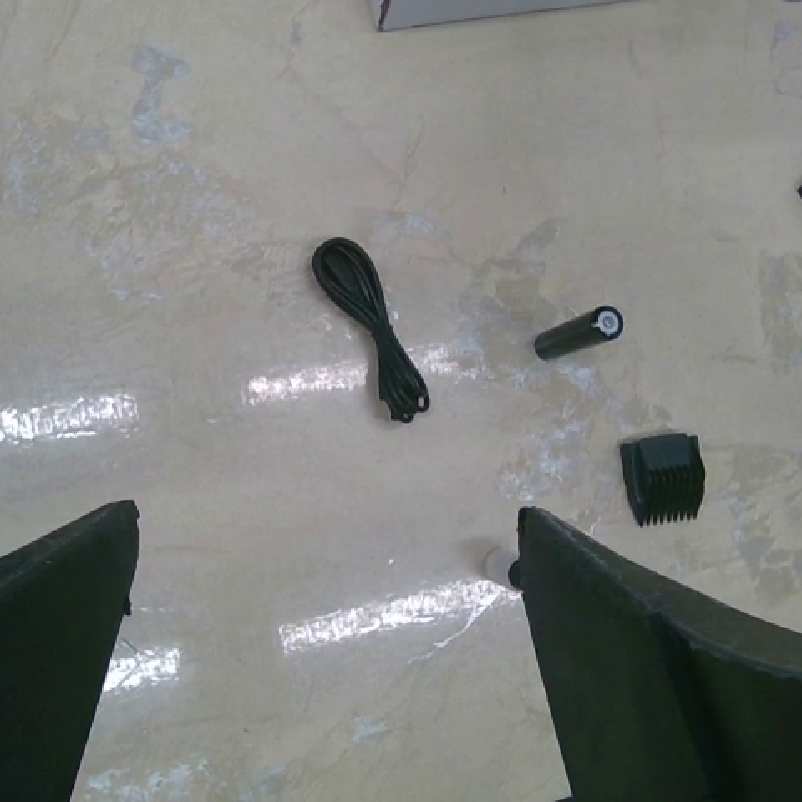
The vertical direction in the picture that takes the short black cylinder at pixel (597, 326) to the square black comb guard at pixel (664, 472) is down.
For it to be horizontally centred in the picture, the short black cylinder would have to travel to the left.
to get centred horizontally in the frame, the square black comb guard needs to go left.
